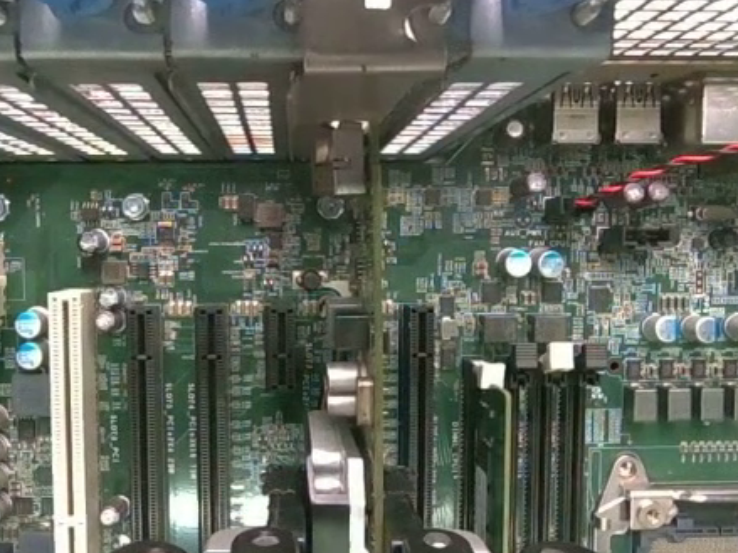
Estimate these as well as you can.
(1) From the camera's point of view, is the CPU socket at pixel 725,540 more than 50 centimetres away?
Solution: no
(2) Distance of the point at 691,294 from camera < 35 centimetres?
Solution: yes
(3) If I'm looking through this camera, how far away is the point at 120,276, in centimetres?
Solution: That's 19.1 centimetres.
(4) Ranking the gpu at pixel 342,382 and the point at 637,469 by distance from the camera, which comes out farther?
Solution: The point at 637,469 is further away.
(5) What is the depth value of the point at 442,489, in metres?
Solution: The point at 442,489 sits about 0.206 metres away.
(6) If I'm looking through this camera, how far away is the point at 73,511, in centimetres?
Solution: It's 18.2 centimetres away.
